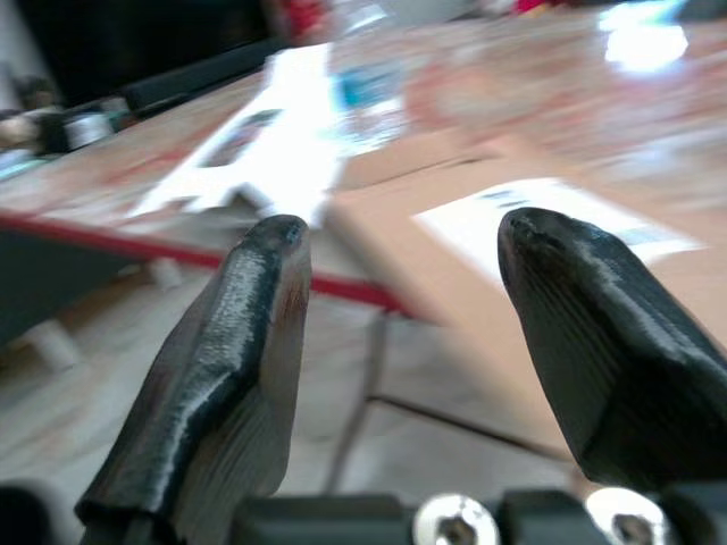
At what distance from the camera does point (309,61) appear? Use centimetres.
about 53.2cm

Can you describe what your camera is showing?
Two black gripper fingers are held open in front of a blurry marbled table with a cardboard box, a clear bottle and some white papers on it.

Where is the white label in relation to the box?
The white label is on top of the cardboard box.

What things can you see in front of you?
Cardboard box, clear bottle, white papers, marbled tabletop, black gripper fingers

Looking at this photo, is point (390,135) farther from the camera than point (568,311)? (yes/no)
yes

